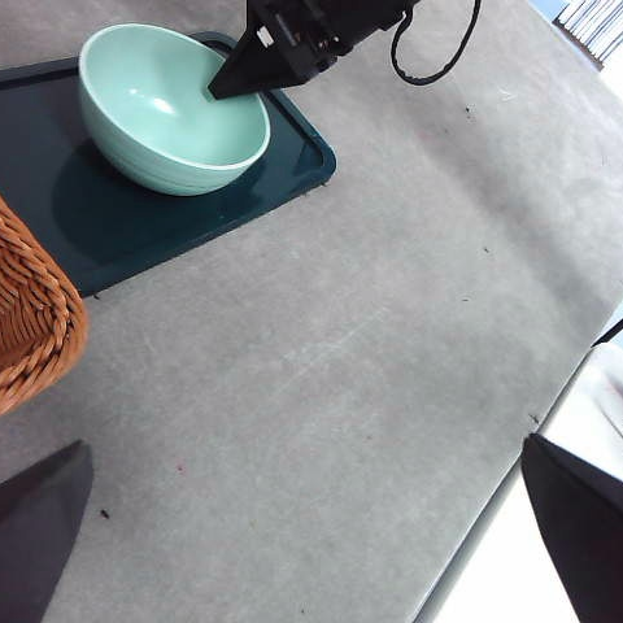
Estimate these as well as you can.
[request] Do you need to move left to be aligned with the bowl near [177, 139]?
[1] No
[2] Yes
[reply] 2
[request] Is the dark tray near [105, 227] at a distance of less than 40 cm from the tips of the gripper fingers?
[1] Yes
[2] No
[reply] 1
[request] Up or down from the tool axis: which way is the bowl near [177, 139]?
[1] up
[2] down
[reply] 1
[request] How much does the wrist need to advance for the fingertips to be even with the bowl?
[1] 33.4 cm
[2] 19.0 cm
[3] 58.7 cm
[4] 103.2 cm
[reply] 1
